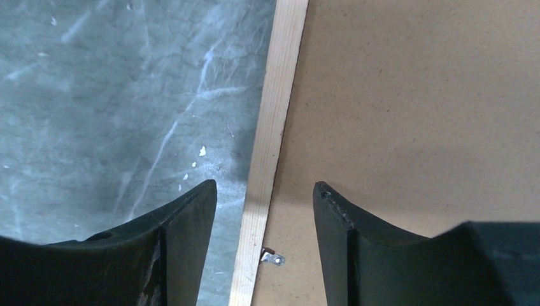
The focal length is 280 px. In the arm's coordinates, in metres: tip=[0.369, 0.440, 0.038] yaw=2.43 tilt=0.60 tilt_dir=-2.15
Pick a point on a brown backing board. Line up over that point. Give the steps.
Brown backing board: at (413, 124)
Spot straight below the gripper: (266, 180)
Gap right in the picture ≈ 0.082 m
Gap up in the picture ≈ 0.031 m
Picture right, in the arm's axes = (cos(yaw), sin(yaw)) = (cos(2.43), sin(2.43)) = (-0.757, 0.653)
Picture up, in the arm's axes = (-sin(yaw), cos(yaw)) = (-0.653, -0.757)
Move = gap right * picture right + gap up * picture up = 0.082 * (-0.757, 0.653) + 0.031 * (-0.653, -0.757) = (-0.082, 0.030) m
Target = tip + move = (0.369, 0.440) + (-0.082, 0.030) = (0.287, 0.470) m
Length of the move = sqrt((-0.082)^2 + 0.030^2) = 0.087 m
Lined up before moving (within 0.02 m)? 0.087 >= 0.02, so no
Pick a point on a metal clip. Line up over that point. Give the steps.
Metal clip: at (270, 257)
Spot straight below the gripper: (266, 180)
Gap right in the picture ≈ 0.002 m
Gap up in the picture ≈ -0.058 m
Picture right, in the arm's axes = (cos(yaw), sin(yaw)) = (cos(2.43), sin(2.43)) = (-0.757, 0.653)
Picture up, in the arm's axes = (-sin(yaw), cos(yaw)) = (-0.653, -0.757)
Move = gap right * picture right + gap up * picture up = 0.002 * (-0.757, 0.653) + (-0.058) * (-0.653, -0.757) = (0.036, 0.045) m
Target = tip + move = (0.369, 0.440) + (0.036, 0.045) = (0.405, 0.485) m
Length of the move = sqrt(0.036^2 + 0.045^2) = 0.058 m
Lined up before moving (within 0.02 m)? 0.058 >= 0.02, so no
